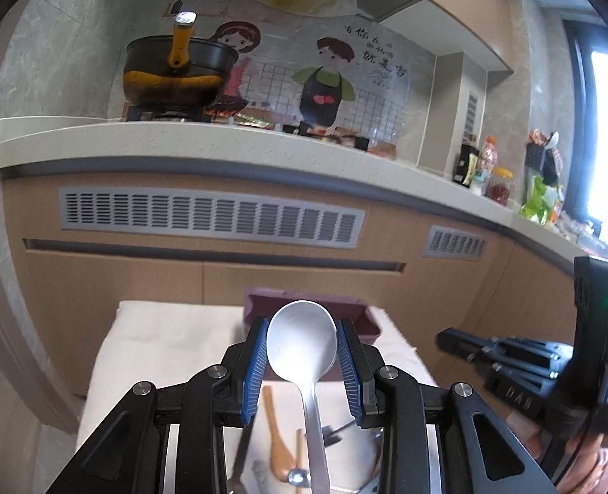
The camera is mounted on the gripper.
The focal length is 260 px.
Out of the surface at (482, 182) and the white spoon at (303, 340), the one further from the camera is the surface at (482, 182).
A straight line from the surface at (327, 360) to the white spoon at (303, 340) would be 0.7 inches long.
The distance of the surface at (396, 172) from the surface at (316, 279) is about 10.3 inches.
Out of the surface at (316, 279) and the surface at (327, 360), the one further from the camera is the surface at (316, 279).
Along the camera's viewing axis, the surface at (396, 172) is 17.2 inches out.
